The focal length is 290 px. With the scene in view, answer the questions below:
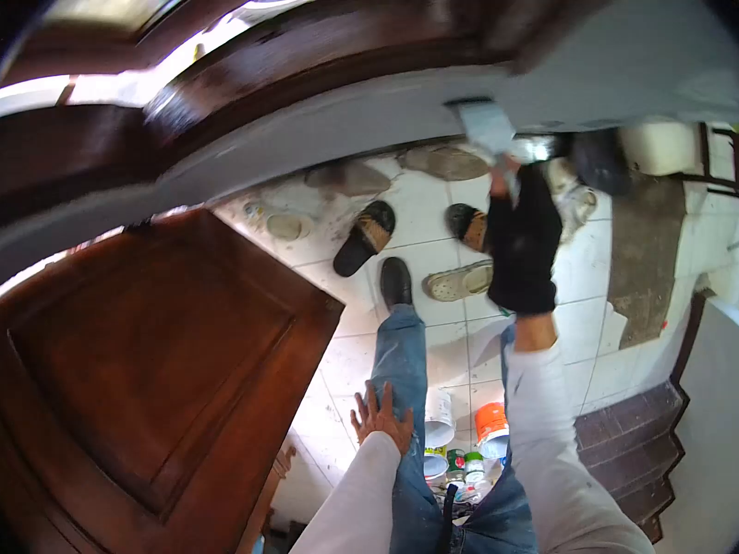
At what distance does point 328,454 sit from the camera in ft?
4.448

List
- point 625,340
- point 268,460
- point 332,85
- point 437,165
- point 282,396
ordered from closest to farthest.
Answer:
point 332,85, point 268,460, point 282,396, point 437,165, point 625,340

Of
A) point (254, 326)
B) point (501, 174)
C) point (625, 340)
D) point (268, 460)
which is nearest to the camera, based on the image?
point (501, 174)

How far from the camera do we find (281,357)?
1.820ft

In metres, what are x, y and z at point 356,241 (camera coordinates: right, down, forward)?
(-0.040, -0.109, 0.859)

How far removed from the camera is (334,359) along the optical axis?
3.663 feet

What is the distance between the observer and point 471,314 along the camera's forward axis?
945mm

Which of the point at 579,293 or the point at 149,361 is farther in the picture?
the point at 579,293

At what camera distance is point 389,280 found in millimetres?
929

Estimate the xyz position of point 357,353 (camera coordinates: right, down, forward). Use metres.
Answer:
(-0.049, 0.300, 1.097)

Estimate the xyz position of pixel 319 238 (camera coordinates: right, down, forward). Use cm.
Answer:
(-16.2, -12.7, 91.2)

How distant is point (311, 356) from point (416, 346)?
12.47 inches

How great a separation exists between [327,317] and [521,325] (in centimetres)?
56.6

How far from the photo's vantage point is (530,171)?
72.4cm

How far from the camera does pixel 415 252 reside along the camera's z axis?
0.886m

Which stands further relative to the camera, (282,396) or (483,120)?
(282,396)

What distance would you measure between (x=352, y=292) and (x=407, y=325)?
0.264 m

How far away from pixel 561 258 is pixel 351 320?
78.7cm

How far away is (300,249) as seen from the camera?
941mm

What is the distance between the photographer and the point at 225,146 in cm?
28.9

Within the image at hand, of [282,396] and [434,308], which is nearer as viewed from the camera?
[282,396]

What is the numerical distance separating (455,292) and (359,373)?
1.743 ft

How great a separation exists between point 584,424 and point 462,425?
26.43 inches
